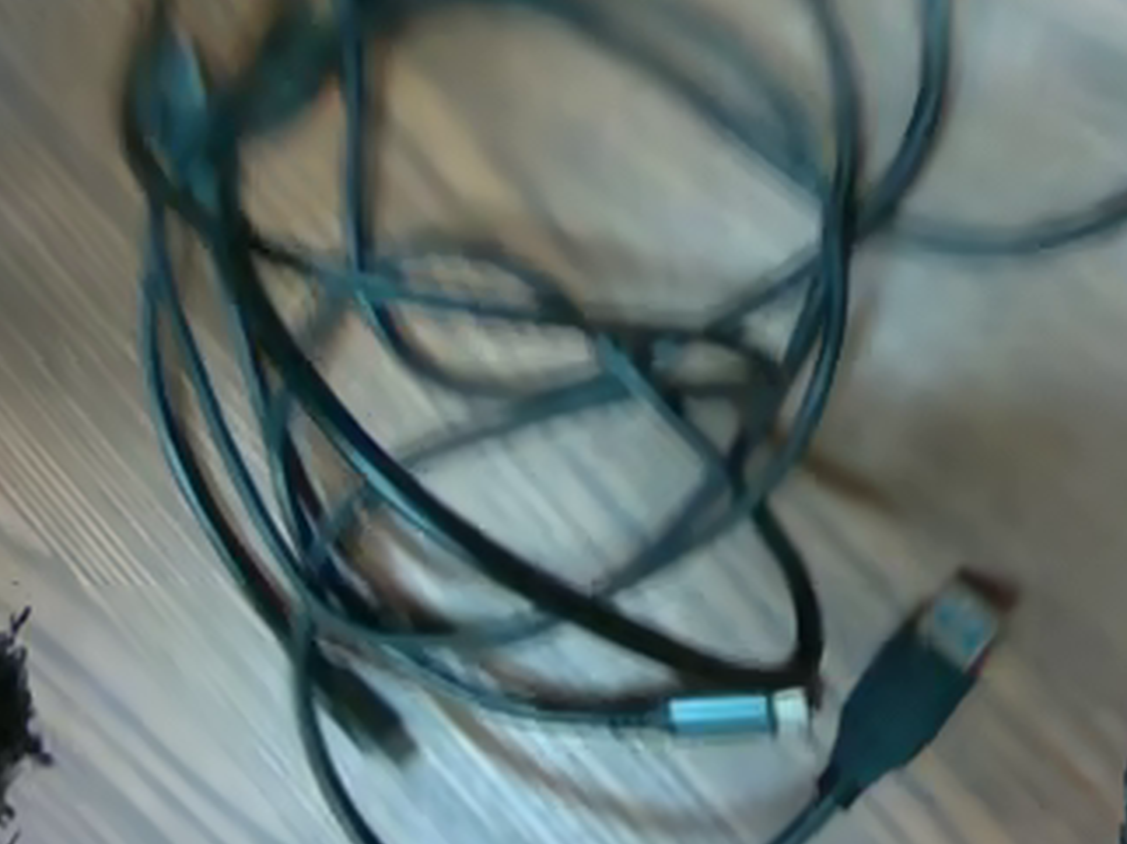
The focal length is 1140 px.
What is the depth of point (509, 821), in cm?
25.5
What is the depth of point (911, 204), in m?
0.217
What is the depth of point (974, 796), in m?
0.219
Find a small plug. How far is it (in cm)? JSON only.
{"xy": [915, 684], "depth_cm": 21.6}
